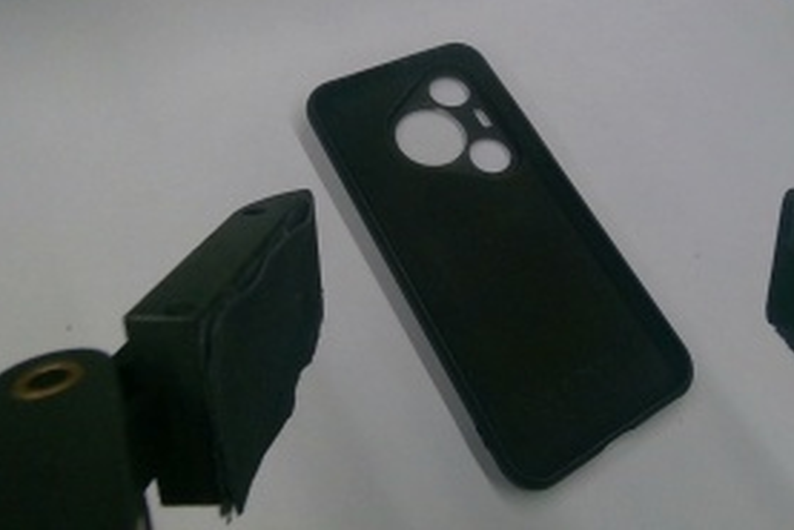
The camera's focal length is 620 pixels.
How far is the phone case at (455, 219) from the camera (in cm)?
23.6
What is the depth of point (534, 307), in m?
0.223
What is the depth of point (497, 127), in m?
0.262
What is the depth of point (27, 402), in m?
0.059
